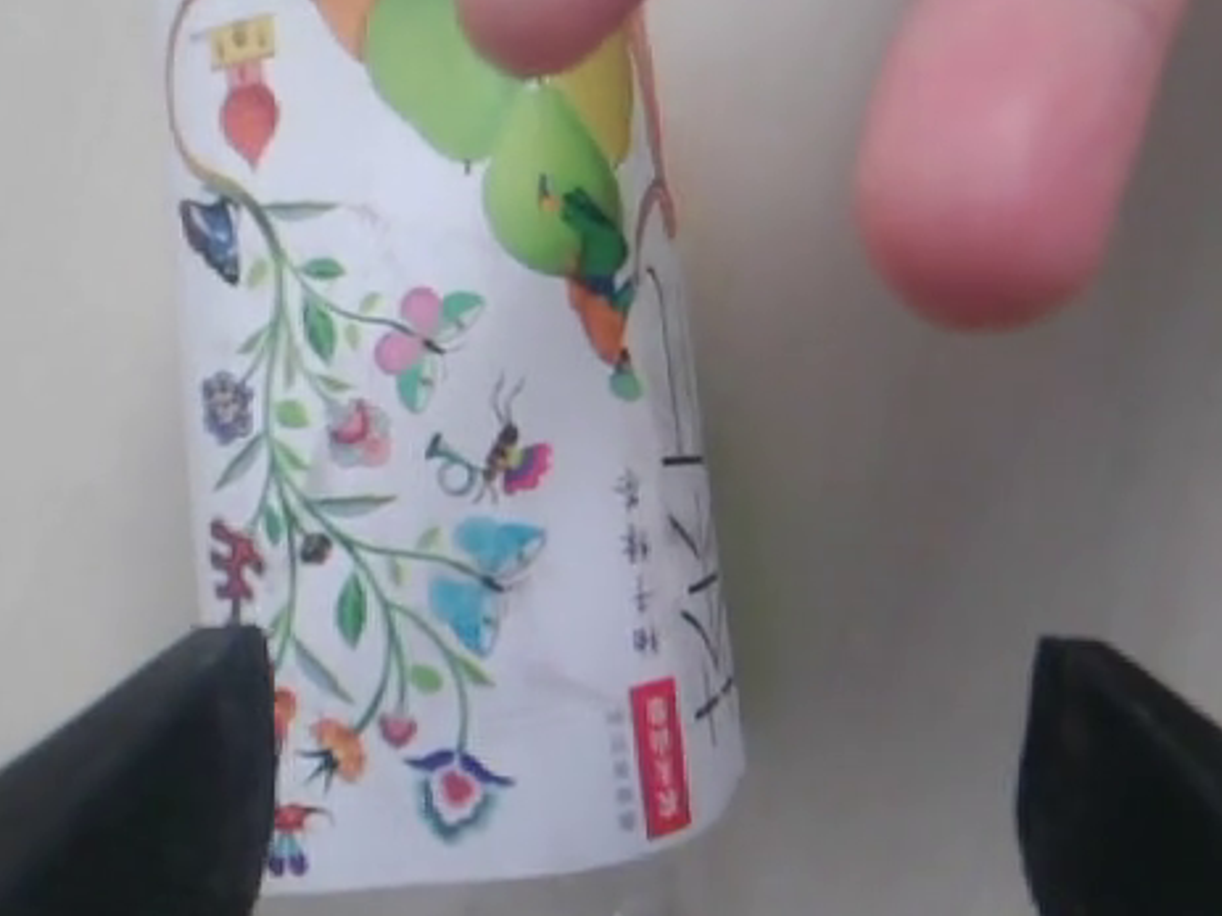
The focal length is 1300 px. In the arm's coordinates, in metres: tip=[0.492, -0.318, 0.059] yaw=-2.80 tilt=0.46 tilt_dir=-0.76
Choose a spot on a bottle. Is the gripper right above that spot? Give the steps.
Bottle: at (473, 492)
Where the gripper would land: (733, 657)
Gap right in the picture ≈ -0.027 m
Gap up in the picture ≈ 0.020 m
Picture right, in the arm's axes = (cos(yaw), sin(yaw)) = (cos(-2.80), sin(-2.80)) = (-0.942, -0.335)
Picture up, in the arm's axes = (-sin(yaw), cos(yaw)) = (0.335, -0.942)
Move = gap right * picture right + gap up * picture up = -0.027 * (-0.942, -0.335) + 0.020 * (0.335, -0.942) = (0.032, -0.010) m
Goal = tip + move = (0.492, -0.318) + (0.032, -0.010) = (0.524, -0.328) m
Length of the move = sqrt(0.032^2 + (-0.010)^2) = 0.034 m
Lined up (within 0.02 m)? 0.034 >= 0.02, so no
